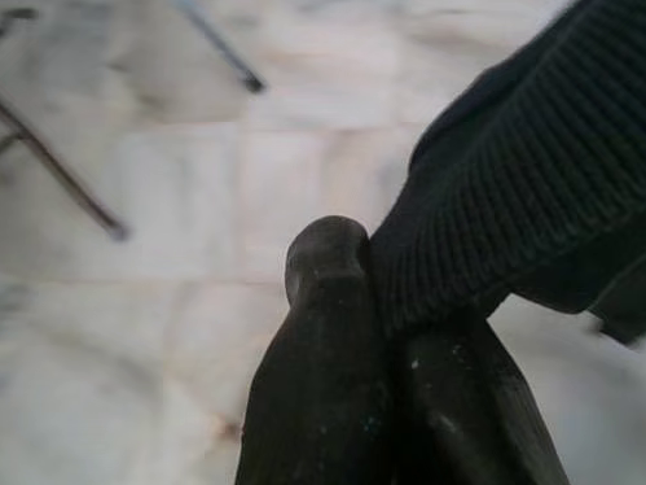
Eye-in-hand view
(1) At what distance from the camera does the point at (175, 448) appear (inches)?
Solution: Its depth is about 31.0 inches.
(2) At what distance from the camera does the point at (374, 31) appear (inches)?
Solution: Its depth is about 33.2 inches.
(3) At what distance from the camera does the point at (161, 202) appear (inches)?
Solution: Its depth is about 34.1 inches.
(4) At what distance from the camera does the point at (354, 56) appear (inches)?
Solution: Its depth is about 33.2 inches.
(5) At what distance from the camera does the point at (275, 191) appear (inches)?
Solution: Its depth is about 32.5 inches.
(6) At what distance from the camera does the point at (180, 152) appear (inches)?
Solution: Its depth is about 34.5 inches.
